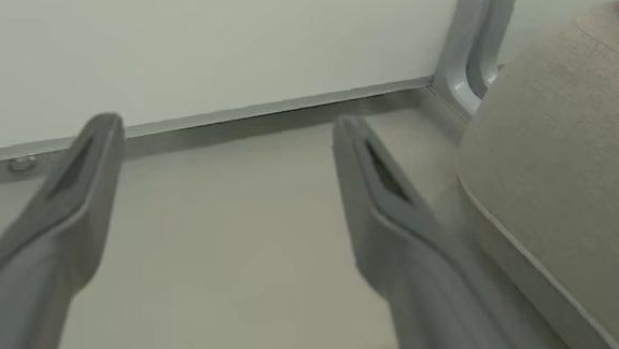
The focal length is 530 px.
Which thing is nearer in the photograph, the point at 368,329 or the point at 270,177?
the point at 368,329

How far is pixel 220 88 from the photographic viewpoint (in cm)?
71.2

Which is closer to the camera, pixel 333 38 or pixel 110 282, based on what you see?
pixel 110 282

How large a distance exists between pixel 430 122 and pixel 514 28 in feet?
0.67

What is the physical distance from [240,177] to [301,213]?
0.10m

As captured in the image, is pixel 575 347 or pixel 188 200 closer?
pixel 575 347

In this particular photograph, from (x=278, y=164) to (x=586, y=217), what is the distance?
0.41 metres

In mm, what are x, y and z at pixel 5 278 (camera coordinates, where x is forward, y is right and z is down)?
(65, -40, 14)

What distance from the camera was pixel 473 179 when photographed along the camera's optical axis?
0.63 metres

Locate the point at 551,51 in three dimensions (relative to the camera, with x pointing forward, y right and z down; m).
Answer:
(0.539, 0.233, -0.122)

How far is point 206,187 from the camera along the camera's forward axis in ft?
2.42

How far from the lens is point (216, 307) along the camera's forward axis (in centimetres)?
61.2

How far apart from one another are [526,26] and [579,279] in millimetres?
521

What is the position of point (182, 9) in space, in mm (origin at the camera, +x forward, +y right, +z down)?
(600, -150, -200)

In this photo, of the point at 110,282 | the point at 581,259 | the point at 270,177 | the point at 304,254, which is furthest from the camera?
the point at 270,177

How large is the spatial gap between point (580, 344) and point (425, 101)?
491mm

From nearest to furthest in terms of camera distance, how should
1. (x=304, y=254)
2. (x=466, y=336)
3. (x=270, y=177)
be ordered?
(x=466, y=336) < (x=304, y=254) < (x=270, y=177)

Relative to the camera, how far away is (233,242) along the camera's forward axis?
2.228ft

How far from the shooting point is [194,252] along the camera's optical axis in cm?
65.8

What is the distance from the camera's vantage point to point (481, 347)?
7.1 cm

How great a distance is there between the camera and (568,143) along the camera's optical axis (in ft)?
1.70

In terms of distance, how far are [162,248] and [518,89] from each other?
1.450ft

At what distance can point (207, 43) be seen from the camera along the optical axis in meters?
0.65
